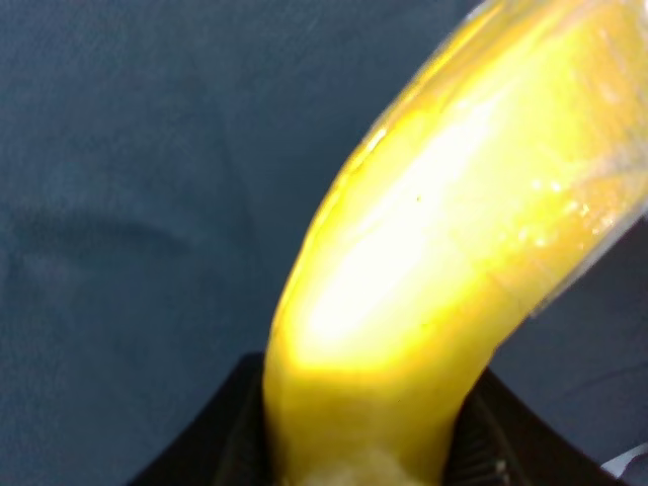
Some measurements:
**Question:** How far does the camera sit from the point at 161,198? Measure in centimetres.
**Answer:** Estimated at 24.4 centimetres.

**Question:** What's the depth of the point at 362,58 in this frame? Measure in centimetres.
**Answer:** 23.0 centimetres from the camera.

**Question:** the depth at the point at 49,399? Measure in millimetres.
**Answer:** That's 273 millimetres.

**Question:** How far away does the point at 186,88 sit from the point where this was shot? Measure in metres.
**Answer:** It's roughly 0.229 metres from the lens.

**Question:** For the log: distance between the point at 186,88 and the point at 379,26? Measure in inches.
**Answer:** About 2.9 inches.

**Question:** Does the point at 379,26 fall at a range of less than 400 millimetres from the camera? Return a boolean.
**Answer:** true

